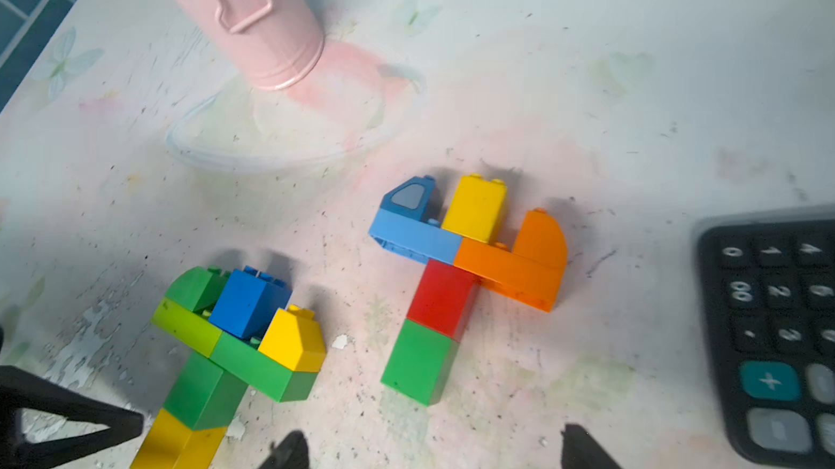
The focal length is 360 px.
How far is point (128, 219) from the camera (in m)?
0.364
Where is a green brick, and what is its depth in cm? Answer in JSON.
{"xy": [423, 354], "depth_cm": 21.8}
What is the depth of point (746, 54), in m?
0.267
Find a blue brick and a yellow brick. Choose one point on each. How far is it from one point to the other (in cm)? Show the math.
Blue brick: at (255, 294), depth ≈ 25.7 cm
Yellow brick: at (476, 211), depth ≈ 24.1 cm
Gap in the image plane ≈ 16.4 cm
Depth gap = 25.7 - 24.1 = 1.6 cm
Distance = √(gap in the image plane² + depth gap²) = √(16.4² + 1.6²) = 16.5 cm
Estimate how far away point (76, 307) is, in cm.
34.1
